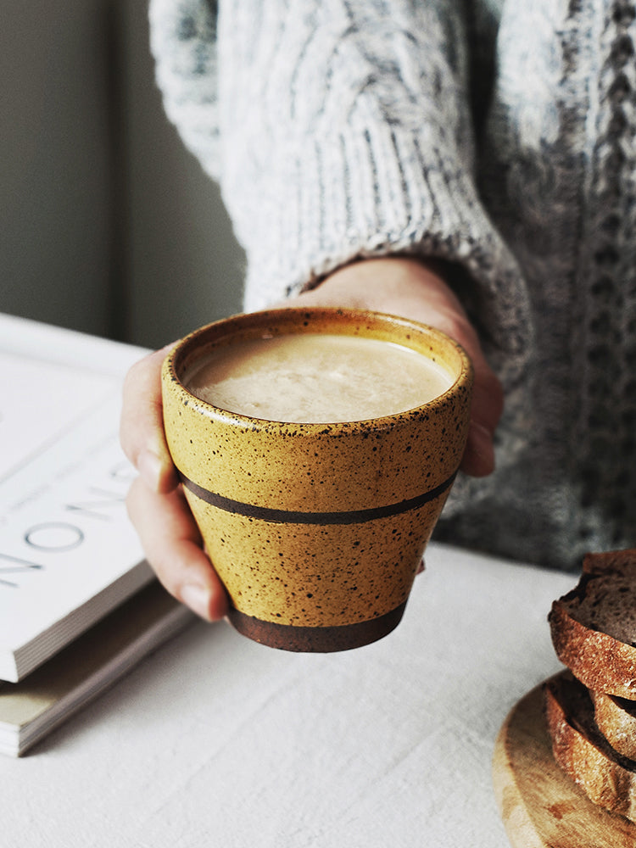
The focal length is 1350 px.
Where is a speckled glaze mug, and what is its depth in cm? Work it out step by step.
Pixel: (317, 489)
Endpoints: (315, 649), (320, 309)
Apparent size = sqrt((320 - 315)**2 + (649 - 309)**2) = 340 px
Physical size ~ 9.8 cm
Depth = focal length * physical size / apparent size = 1350 * 9.8 / 340 = 38.9 cm
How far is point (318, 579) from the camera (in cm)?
39.4
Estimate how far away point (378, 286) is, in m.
0.502
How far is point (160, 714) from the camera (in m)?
0.479
